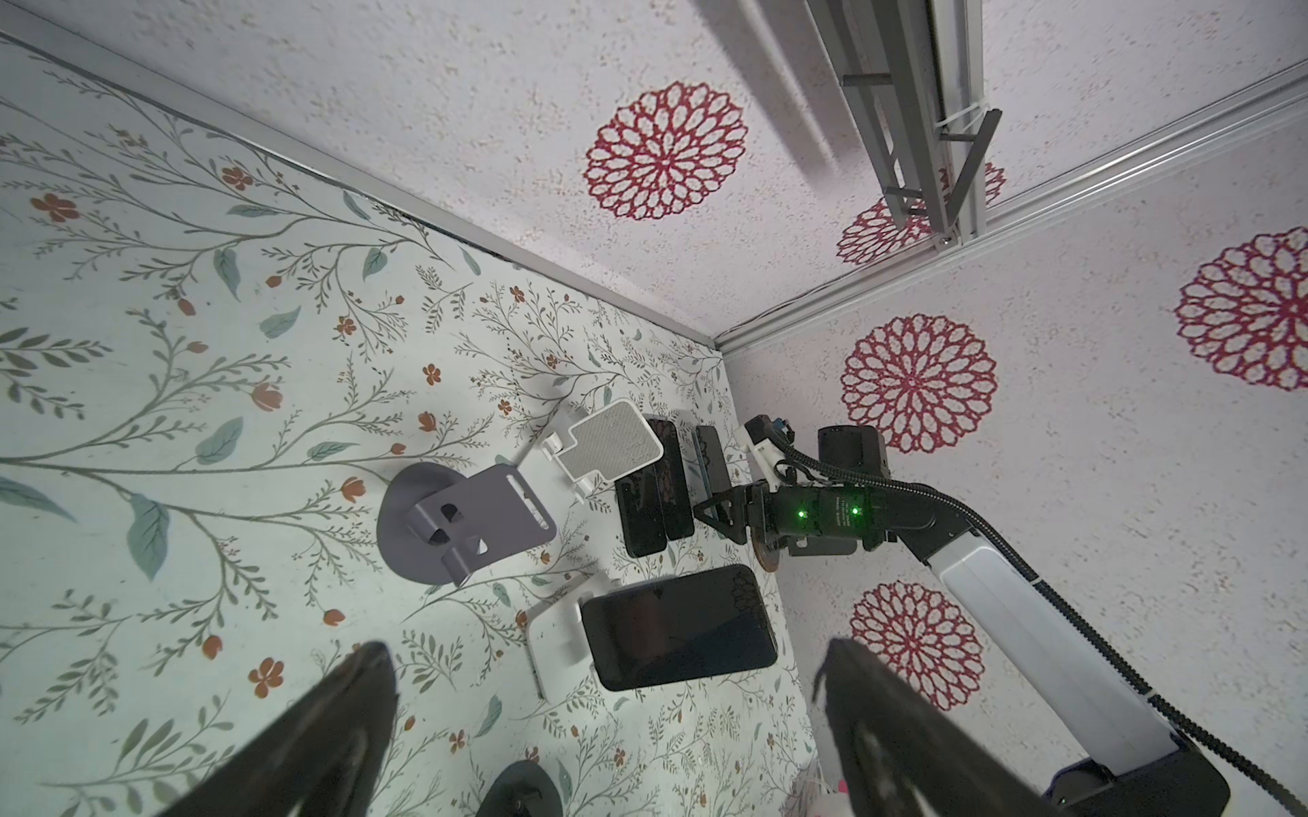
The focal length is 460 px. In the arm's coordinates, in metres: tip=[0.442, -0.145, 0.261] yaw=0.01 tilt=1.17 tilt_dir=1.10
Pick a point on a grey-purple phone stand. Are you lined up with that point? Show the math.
Grey-purple phone stand: pixel (452, 520)
Going straight down, the gripper lands at: (252, 670)
Error right in the image ≈ 0.073 m
Error up in the image ≈ 0.080 m
Image right, in the arm's axes = (cos(yaw), sin(yaw)) = (cos(0.01), sin(0.01)) = (1.000, 0.010)
Image up, in the arm's axes = (-sin(yaw), cos(yaw)) = (-0.010, 1.000)
Move = error right × image right + error up × image up = 0.073 × (1.000, 0.010) + 0.080 × (-0.010, 1.000) = (0.072, 0.081) m
New position = tip + move = (0.442, -0.145) + (0.072, 0.081) = (0.514, -0.064) m
Length of the move = √(0.072² + 0.081²) = 0.108 m
Lined up (within 0.02 m)? 0.108 ≥ 0.02, so no
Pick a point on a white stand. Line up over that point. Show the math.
White stand: pixel (556, 634)
Going straight down, the gripper lands at: (252, 670)
Error right in the image ≈ 0.208 m
Error up in the image ≈ 0.024 m
Image right, in the arm's axes = (cos(yaw), sin(yaw)) = (cos(0.01), sin(0.01)) = (1.000, 0.010)
Image up, in the arm's axes = (-sin(yaw), cos(yaw)) = (-0.010, 1.000)
Move = error right × image right + error up × image up = 0.208 × (1.000, 0.010) + 0.024 × (-0.010, 1.000) = (0.208, 0.026) m
New position = tip + move = (0.442, -0.145) + (0.208, 0.026) = (0.650, -0.119) m
Length of the move = √(0.208² + 0.026²) = 0.210 m
Lined up already (within 0.02 m)? 0.210 ≥ 0.02, so no
